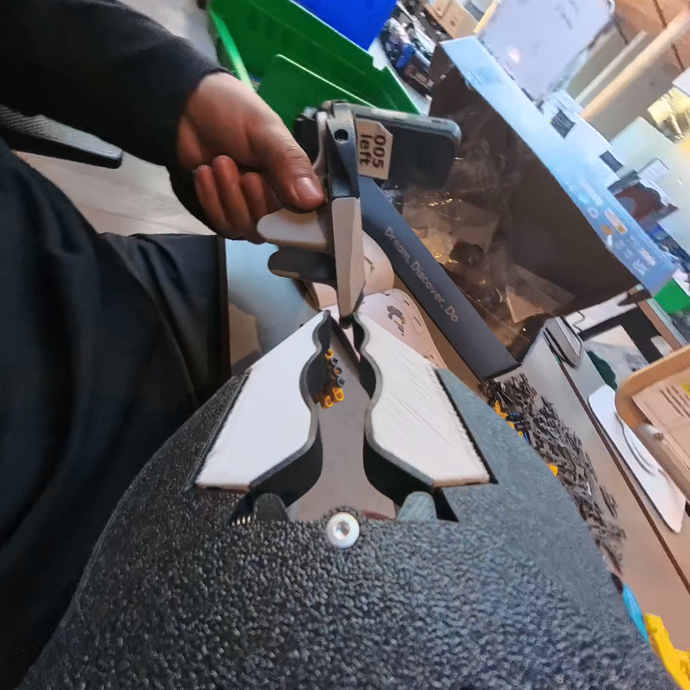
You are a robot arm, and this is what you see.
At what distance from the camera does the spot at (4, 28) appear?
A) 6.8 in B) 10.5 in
A
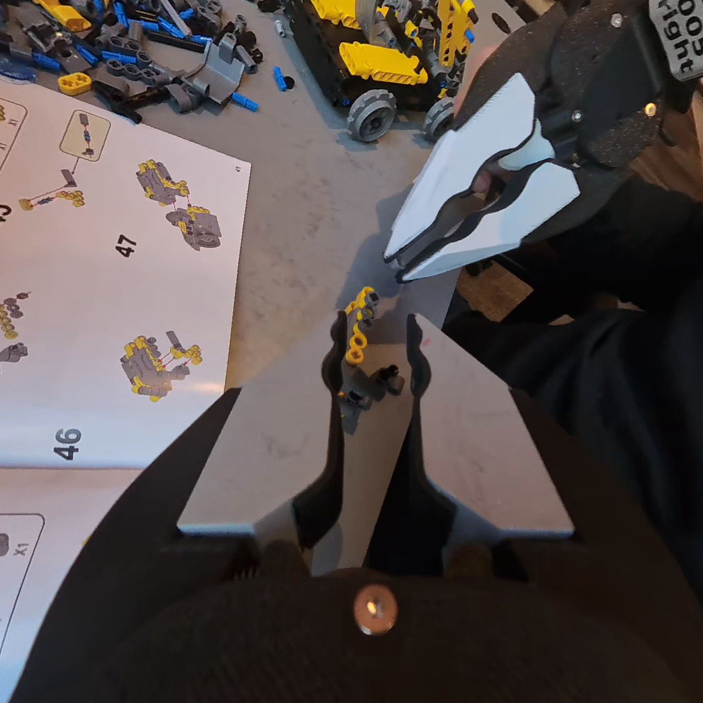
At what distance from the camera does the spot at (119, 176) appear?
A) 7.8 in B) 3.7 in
A
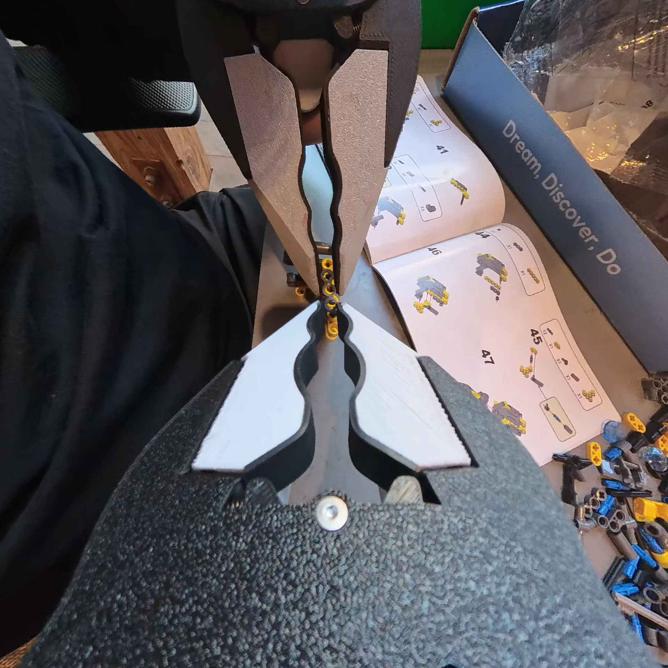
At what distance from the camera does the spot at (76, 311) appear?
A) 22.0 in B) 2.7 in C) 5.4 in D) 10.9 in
C
